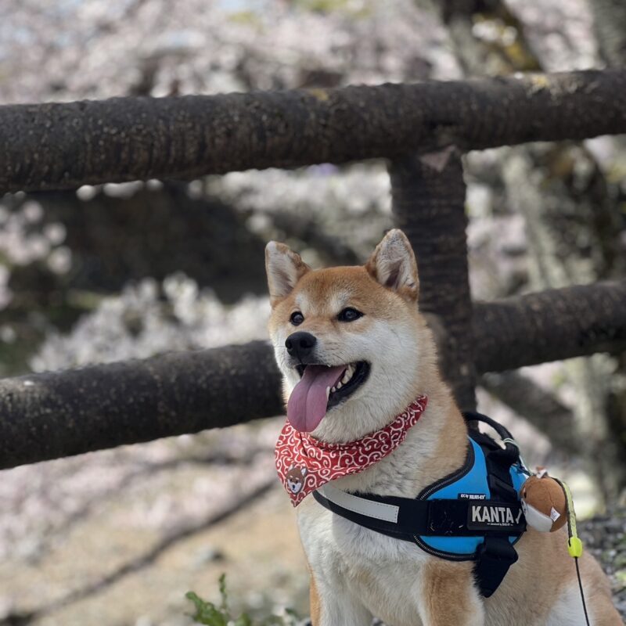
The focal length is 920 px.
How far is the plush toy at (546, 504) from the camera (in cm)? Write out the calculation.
Edges: (543, 470), (543, 532)
Real size ~ 16.9 cm
Apparent size = 532 - 470 = 62 px
Distance = focal length * real size / apparent size = 920 * 16.9 / 62 = 250.8 cm
